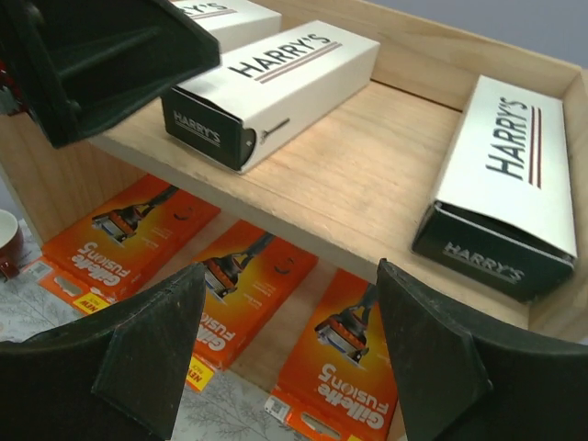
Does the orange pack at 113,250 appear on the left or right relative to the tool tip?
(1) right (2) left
2
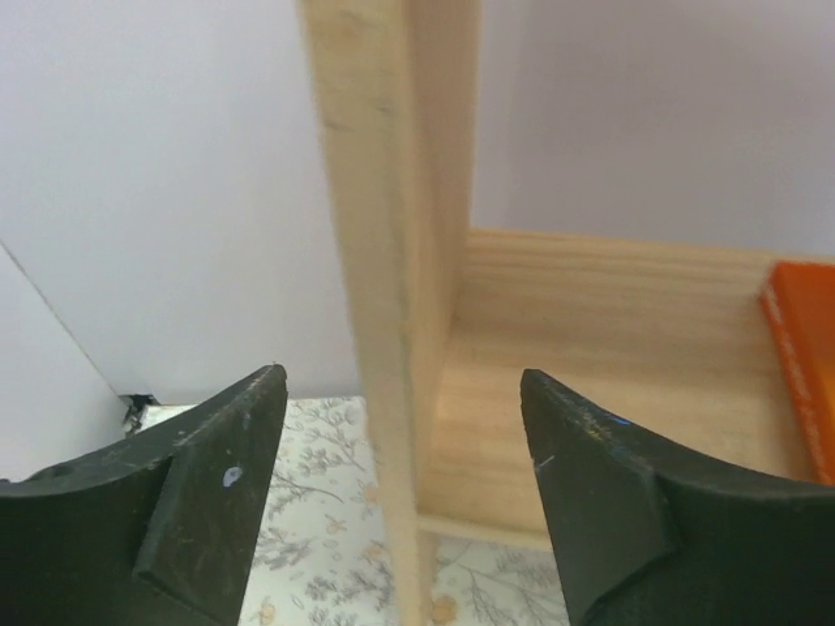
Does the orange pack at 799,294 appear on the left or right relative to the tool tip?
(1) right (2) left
1
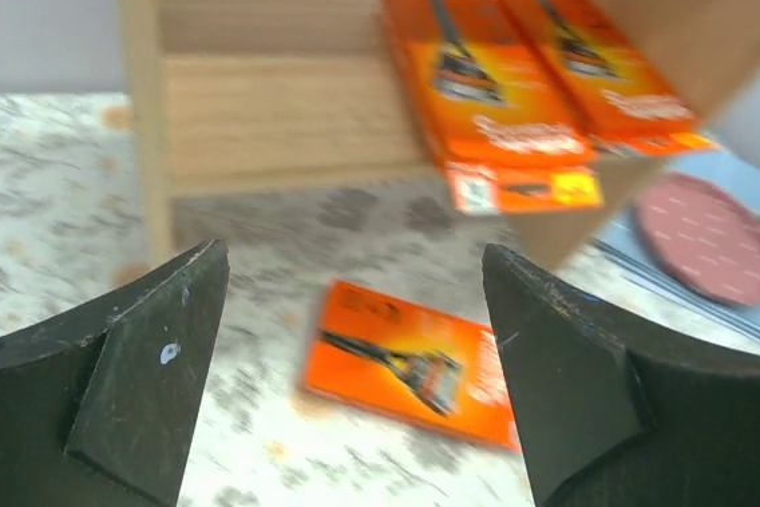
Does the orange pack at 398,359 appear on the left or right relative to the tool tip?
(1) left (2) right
2
